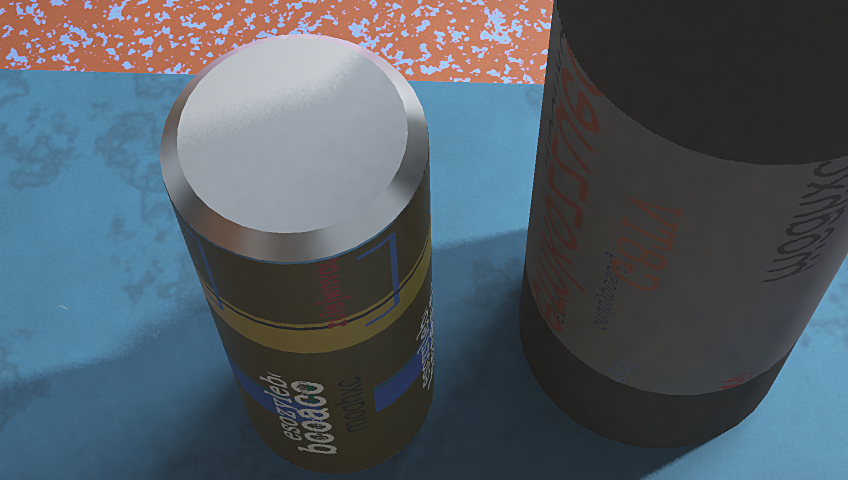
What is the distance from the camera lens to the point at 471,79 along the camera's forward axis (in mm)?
429

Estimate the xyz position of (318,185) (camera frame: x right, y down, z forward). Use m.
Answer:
(-0.020, -0.010, 0.255)

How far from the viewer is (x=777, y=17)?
20.4 cm

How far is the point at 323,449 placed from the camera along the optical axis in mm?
345

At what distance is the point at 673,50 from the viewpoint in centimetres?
21.9

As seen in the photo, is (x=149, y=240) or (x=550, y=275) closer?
(x=550, y=275)

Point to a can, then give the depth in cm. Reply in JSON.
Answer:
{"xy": [311, 242], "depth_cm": 25.2}

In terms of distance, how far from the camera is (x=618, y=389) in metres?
0.34

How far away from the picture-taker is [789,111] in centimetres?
22.3

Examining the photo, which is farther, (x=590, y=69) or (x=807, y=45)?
(x=590, y=69)

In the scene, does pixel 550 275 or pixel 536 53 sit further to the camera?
pixel 536 53

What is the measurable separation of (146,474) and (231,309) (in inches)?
4.16

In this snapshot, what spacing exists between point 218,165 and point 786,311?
0.13 metres

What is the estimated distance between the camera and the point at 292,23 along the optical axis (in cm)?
44.1

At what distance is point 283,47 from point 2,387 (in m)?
0.16

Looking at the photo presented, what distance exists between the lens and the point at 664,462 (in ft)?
1.21

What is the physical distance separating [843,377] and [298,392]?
162 millimetres

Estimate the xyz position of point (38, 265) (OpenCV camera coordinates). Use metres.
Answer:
(-0.115, 0.008, 0.399)
